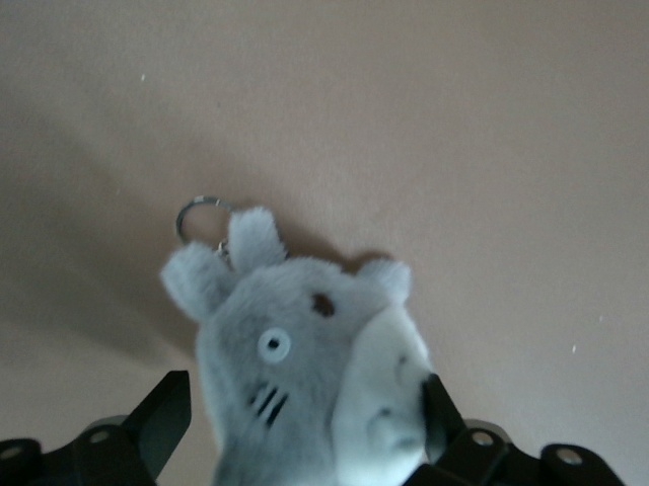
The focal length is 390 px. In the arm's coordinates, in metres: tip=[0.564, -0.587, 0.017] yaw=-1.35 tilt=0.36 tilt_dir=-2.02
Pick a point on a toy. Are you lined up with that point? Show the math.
Toy: pixel (304, 375)
Where the gripper would land: (303, 395)
Offset right in the picture ≈ -0.004 m
Offset up in the picture ≈ 0.028 m
Picture right, in the arm's axes = (cos(yaw), sin(yaw)) = (cos(-1.35), sin(-1.35)) = (0.219, -0.976)
Picture up, in the arm's axes = (-sin(yaw), cos(yaw)) = (0.976, 0.219)
Move = offset right × picture right + offset up × picture up = -0.004 × (0.219, -0.976) + 0.028 × (0.976, 0.219) = (0.026, 0.010) m
New position = tip + move = (0.564, -0.587) + (0.026, 0.010) = (0.590, -0.577) m
Distance to move = √(0.026² + 0.010²) = 0.028 m
Lined up (within 0.02 m)? 0.028 ≥ 0.02, so no
